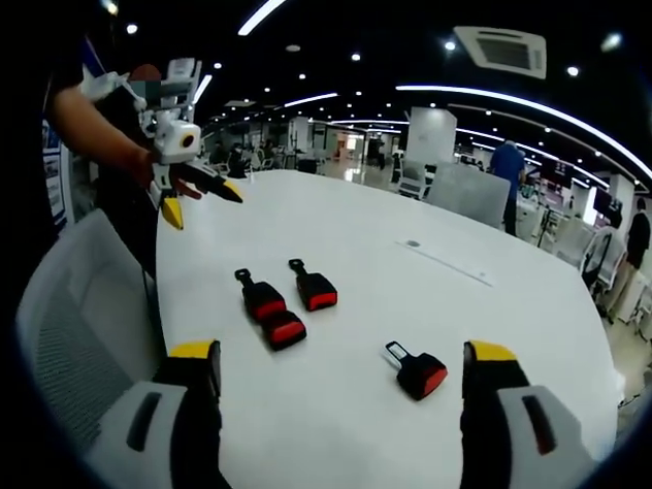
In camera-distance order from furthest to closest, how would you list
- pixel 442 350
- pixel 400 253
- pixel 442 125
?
pixel 442 125 → pixel 400 253 → pixel 442 350

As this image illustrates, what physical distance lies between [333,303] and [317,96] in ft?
19.755

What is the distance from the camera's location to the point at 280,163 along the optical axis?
5373 mm

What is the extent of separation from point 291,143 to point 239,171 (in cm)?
480.1

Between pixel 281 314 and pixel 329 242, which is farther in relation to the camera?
pixel 329 242

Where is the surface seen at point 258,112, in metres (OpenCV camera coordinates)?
(-2.040, -3.916, 5.415)

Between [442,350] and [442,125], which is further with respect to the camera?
[442,125]

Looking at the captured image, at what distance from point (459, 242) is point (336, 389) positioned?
2.010ft

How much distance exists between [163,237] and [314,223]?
1.546 feet

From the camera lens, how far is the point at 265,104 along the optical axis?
5.253 metres

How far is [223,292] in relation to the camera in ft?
1.120

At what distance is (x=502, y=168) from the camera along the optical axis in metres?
1.664

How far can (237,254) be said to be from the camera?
18.23 inches

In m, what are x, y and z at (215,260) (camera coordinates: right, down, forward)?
(-0.242, 0.034, 0.430)

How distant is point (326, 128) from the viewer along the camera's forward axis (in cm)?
568.0

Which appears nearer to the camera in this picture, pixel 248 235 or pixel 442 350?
pixel 442 350

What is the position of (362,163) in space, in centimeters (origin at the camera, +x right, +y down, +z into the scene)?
(99.3, -223.2, 564.5)

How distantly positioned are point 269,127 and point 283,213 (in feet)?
20.108

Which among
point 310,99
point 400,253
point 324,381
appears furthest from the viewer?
point 310,99

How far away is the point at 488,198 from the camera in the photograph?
0.875m

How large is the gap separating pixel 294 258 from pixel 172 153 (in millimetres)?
321

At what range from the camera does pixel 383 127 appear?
5352 mm

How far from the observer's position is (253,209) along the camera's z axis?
76.3cm
